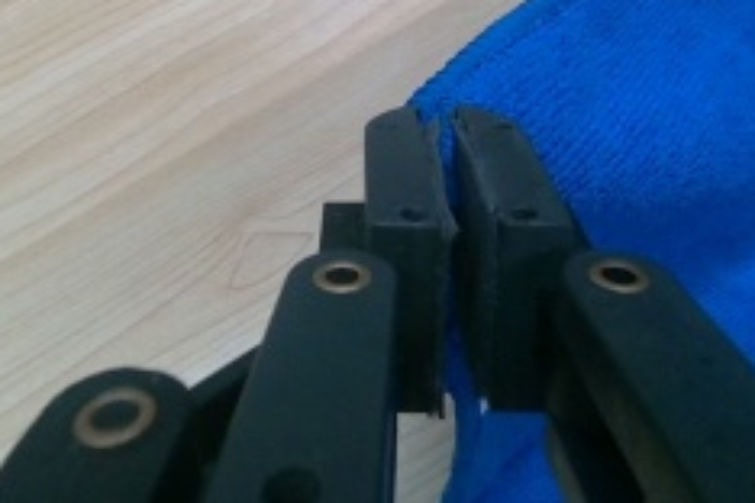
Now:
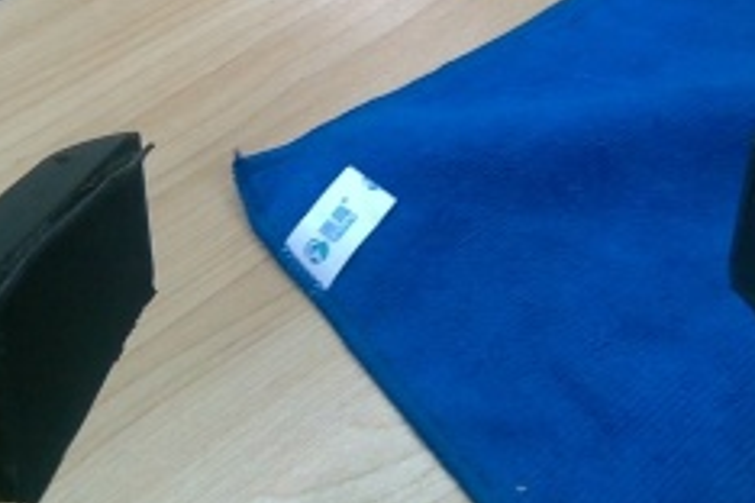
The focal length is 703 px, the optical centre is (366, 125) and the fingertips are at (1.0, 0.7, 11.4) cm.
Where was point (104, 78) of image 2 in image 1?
[10, 96]
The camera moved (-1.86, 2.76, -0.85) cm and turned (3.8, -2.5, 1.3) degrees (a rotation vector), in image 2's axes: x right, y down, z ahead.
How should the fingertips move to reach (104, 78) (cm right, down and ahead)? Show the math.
Same point in image 1: (10, 96)
Lens distortion: small
With the camera's turn undone = (10, 96) rotated by (-3.8, 2.5, -1.3) degrees = (48, 150)
Shift in y = 150 − 78 = 72 px
Pixels from centre = 150 − 125 = 25 px
Depth = (focal length × move down − pixels from centre × move ahead) ÷ shift = (703 × 2.76 − 25 × (-0.85)) ÷ 72 = (1940.28 − (-21.25)) ÷ 72 = 1961.53 ÷ 72 = 27.2 cm
Right of the camera = (x − centre x) × depth ÷ focal length = (104 − 366) × 27.2 ÷ 703 = -10.1 cm
Down from the camera = (y − centre y) × depth ÷ focal length = (78 − 125) × 27.2 ÷ 703 = -1.8 cm
Offset = (right, down, depth) − fingertips = (-10.1, -1.8, 27.2) − (1.0, 0.7, 11.4) = (-11.1, -2.5, 15.8) cm
Between the fingers? no
